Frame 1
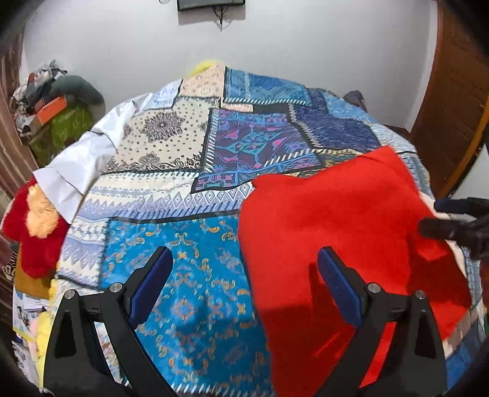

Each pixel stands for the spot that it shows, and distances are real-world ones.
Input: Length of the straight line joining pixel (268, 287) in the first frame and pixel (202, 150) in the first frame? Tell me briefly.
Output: Approximately 29.4cm.
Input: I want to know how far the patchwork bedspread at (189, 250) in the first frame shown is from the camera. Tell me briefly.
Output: Roughly 24.2cm.
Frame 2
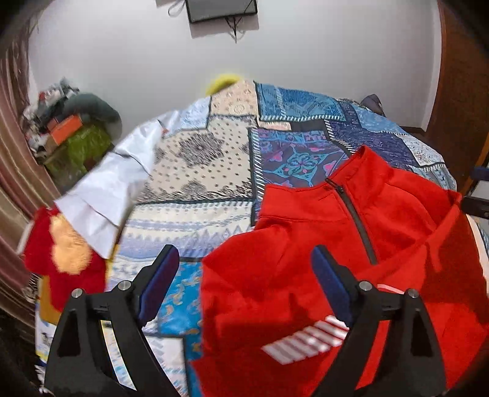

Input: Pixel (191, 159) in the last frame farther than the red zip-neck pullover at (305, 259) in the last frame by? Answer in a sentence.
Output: My estimate is 16.7cm.
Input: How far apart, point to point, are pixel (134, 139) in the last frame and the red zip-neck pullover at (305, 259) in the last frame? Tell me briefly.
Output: Straight line: 56.0cm.
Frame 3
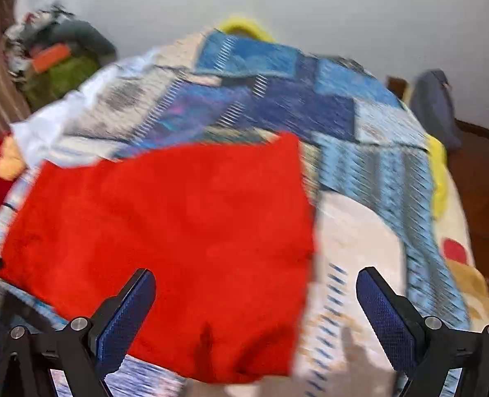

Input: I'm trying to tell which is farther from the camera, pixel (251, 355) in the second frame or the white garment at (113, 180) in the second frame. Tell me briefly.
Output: the white garment at (113, 180) in the second frame
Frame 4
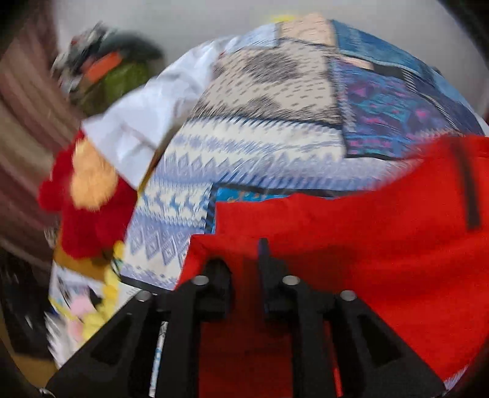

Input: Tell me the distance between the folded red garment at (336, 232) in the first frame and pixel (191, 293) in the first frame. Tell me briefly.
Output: Roughly 19.2cm in a straight line.
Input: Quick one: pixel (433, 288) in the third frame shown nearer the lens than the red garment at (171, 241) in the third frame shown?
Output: yes
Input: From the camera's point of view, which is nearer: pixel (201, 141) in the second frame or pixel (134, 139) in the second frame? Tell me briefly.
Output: Pixel (201, 141) in the second frame, it seems.
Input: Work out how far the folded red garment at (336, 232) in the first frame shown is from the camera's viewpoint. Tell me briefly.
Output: Somewhere near 14.3cm.
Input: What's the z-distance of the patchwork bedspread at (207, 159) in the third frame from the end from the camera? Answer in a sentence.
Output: Its depth is about 38.1cm.
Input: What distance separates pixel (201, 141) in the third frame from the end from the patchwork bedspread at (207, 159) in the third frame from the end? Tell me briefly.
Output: Somewhere around 5.9cm.
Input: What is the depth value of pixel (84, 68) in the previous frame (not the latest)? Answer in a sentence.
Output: The depth is 124.2cm.
